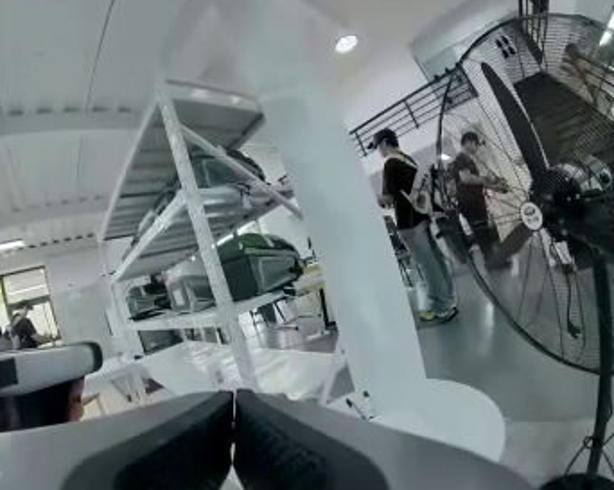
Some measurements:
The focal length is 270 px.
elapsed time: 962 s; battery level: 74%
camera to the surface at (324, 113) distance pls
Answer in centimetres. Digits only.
106.8
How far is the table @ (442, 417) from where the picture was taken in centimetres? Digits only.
57.3
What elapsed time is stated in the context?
The stated elapsed time is 962 s.
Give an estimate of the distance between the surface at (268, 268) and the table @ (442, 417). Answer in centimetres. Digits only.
71.9
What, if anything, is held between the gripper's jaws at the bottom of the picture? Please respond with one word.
Nothing
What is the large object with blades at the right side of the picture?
It is a large black fan with a wire cage.
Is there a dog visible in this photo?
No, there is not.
